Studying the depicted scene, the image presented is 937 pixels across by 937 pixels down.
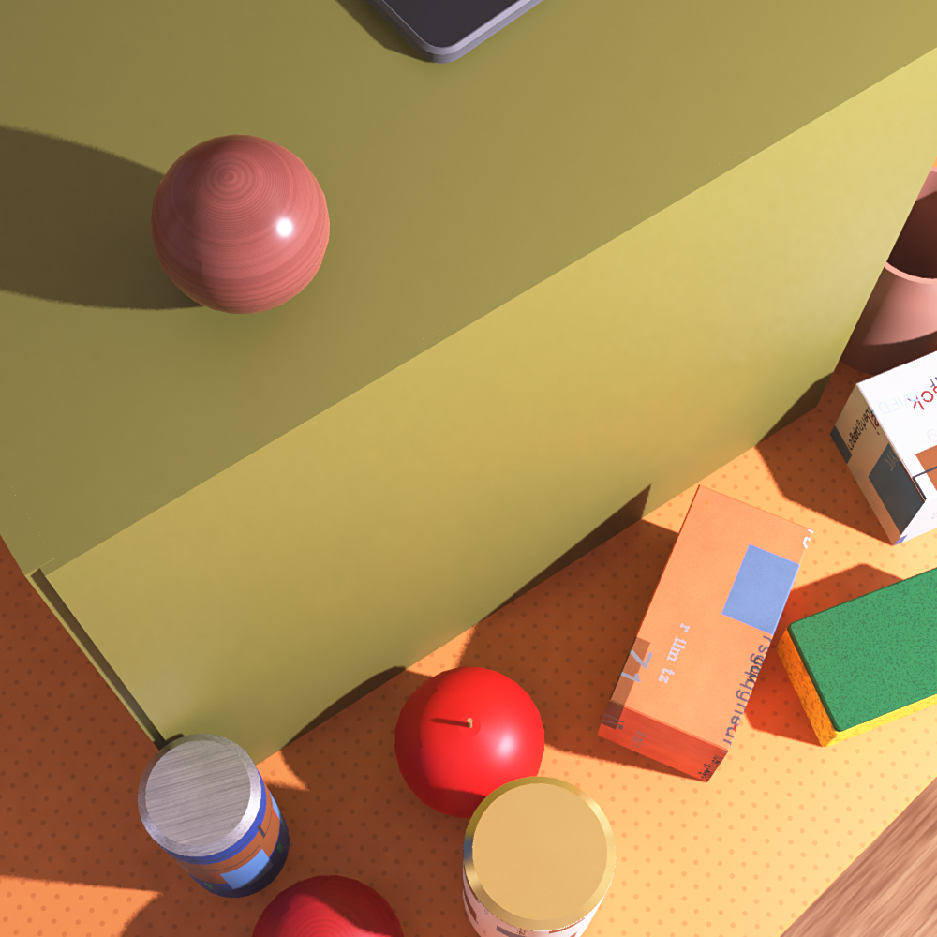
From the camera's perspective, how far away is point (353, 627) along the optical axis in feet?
2.454

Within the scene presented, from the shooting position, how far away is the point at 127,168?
56.9 centimetres

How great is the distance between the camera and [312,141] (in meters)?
0.574

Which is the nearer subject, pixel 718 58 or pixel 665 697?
pixel 718 58

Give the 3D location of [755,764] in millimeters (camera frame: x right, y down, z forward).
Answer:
(147, 151, 846)

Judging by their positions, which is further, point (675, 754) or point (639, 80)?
point (675, 754)

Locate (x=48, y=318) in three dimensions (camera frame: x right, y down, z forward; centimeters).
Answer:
(-13.9, -5.0, 54.7)

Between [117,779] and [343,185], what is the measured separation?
0.399m

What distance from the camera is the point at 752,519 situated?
81.8 cm

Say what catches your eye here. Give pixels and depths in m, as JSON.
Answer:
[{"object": "can", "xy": [214, 814], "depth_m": 0.702}, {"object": "box", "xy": [705, 633], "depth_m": 0.796}]

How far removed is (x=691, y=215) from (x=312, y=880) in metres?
0.374

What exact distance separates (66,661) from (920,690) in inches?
17.24

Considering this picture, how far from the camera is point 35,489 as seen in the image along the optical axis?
0.524 metres

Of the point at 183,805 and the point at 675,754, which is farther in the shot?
the point at 675,754

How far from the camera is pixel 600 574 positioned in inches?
34.81

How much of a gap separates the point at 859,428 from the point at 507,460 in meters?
0.269

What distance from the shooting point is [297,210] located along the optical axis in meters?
0.508

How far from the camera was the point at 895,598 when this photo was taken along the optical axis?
0.838 metres
